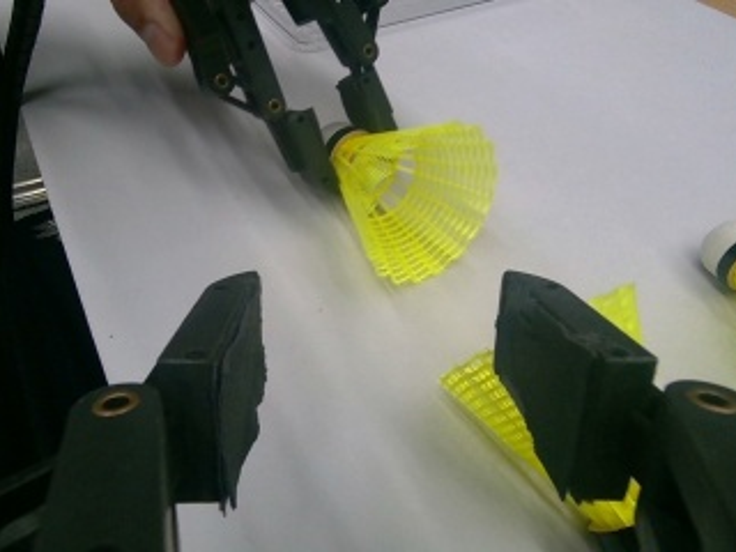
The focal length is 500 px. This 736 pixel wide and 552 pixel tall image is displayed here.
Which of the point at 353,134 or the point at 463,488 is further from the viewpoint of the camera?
the point at 353,134

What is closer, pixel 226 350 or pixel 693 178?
pixel 226 350

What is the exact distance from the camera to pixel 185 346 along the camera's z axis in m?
0.071

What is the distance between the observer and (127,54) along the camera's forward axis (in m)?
0.299

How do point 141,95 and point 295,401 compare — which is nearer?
point 295,401

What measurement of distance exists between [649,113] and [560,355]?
289 mm

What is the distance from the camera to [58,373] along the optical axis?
0.231m

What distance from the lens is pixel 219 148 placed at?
0.822ft

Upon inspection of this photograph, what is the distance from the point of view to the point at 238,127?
0.263 meters

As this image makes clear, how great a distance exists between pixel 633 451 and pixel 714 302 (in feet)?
0.595

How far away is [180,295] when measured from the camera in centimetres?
19.3

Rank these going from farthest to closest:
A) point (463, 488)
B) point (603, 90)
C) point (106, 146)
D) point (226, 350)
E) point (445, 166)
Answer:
point (603, 90) > point (106, 146) > point (445, 166) > point (463, 488) > point (226, 350)

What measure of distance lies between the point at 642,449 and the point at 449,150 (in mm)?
167

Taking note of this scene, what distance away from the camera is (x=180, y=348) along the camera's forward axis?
0.071m

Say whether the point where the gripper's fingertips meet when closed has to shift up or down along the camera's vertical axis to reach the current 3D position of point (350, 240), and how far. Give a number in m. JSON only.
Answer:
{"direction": "up", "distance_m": 0.022}

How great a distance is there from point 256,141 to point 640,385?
0.739 ft

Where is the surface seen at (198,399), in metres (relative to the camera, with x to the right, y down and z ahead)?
(-0.023, 0.017, 0.067)

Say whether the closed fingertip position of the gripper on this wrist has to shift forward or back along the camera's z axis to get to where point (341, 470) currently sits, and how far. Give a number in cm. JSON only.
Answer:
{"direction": "forward", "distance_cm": 4.5}

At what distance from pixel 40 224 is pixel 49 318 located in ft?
0.233

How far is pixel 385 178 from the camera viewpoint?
0.724 feet

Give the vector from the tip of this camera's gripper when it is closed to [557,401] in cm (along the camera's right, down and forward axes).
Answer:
(2.8, 1.3, -3.2)

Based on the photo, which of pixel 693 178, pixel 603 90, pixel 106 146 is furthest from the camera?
pixel 603 90

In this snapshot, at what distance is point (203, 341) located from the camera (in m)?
0.073

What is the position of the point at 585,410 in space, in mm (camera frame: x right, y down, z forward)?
(31, 19, 74)

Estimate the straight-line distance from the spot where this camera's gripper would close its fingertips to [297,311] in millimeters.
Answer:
86

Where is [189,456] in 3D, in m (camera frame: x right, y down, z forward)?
(-0.025, 0.025, 0.068)

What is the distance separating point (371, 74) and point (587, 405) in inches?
6.90
